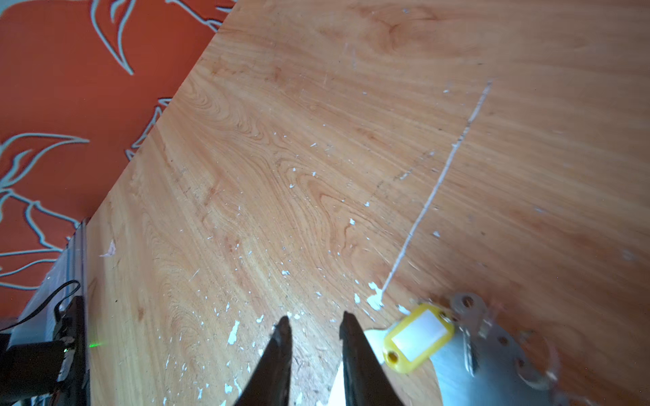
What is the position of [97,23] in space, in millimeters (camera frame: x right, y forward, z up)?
(-406, 420, 300)

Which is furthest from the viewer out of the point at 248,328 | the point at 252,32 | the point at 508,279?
the point at 252,32

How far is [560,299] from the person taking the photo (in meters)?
0.119

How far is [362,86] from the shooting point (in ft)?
0.775

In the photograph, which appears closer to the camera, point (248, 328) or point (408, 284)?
point (408, 284)

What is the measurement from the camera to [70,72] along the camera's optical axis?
425 mm

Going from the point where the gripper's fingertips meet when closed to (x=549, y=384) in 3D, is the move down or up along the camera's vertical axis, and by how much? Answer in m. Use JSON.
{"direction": "down", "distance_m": 0.035}

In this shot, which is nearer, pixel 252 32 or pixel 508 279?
pixel 508 279

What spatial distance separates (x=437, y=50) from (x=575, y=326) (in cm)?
20.7

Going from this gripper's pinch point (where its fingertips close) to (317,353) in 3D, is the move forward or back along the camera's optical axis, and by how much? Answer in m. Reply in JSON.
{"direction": "forward", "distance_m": 0.077}

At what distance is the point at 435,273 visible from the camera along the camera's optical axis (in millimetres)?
150

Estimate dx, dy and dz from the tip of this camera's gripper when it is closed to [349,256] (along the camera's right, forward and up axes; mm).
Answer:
(27, 89, 5)

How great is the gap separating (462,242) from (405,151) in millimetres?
78

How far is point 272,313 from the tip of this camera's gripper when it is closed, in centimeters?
12.3

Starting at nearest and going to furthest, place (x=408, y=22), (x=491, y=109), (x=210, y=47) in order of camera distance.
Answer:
(x=491, y=109) → (x=408, y=22) → (x=210, y=47)

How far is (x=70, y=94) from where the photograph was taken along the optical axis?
1.435 ft

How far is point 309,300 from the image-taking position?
188 mm

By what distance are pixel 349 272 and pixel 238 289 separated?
121mm

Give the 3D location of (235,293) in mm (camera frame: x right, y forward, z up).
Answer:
(-82, 230, -92)

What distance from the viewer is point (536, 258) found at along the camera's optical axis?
12.8 centimetres

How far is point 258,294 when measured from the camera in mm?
215

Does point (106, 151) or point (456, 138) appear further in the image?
point (106, 151)

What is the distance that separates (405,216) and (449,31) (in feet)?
0.544

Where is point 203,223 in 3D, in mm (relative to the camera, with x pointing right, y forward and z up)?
(-146, 294, -33)

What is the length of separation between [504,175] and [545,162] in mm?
21

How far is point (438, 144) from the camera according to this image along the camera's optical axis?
0.177 metres

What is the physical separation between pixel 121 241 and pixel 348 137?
429mm
